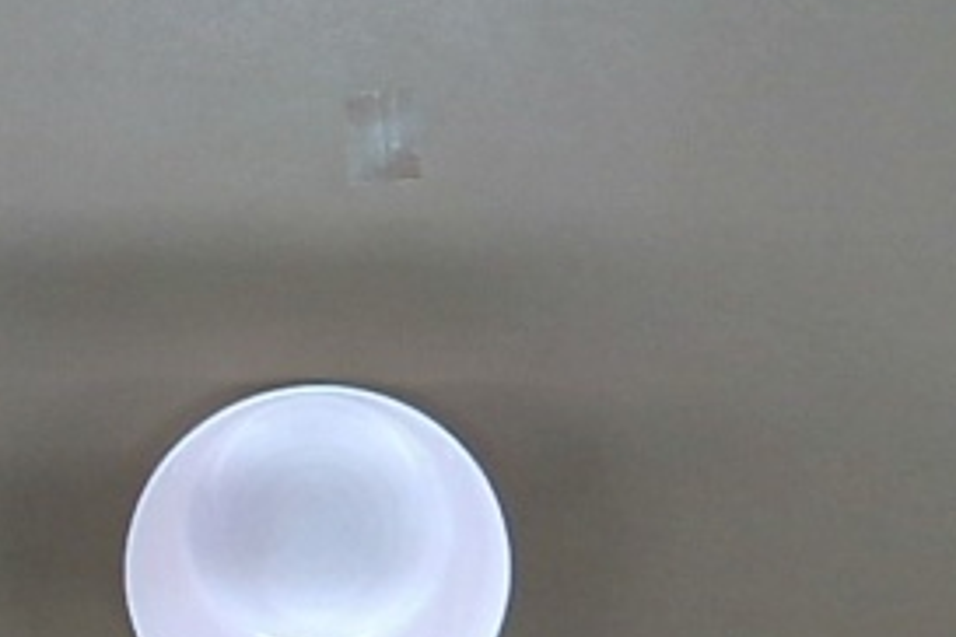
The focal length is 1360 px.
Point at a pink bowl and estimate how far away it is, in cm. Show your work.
Location: (316, 568)
Edges: (124, 570), (513, 570)
Apparent span = 513 − 124 = 389 px
True span ≈ 12.3 cm
Depth = focal length × true span / apparent span = 1360 × 12.3 / 389 = 43.0 cm
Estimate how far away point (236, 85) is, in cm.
44.7
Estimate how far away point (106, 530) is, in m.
0.46
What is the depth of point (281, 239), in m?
0.45
